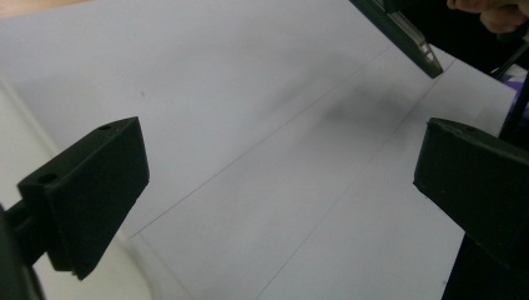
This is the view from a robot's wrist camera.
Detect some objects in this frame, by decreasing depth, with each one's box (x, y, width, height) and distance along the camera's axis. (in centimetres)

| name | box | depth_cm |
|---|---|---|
| dark green plastic object | [351, 0, 92, 78] | 24.1 |
| dark green plastic object | [414, 119, 115, 151] | 8.5 |
| dark green plastic object | [0, 118, 150, 174] | 7.3 |

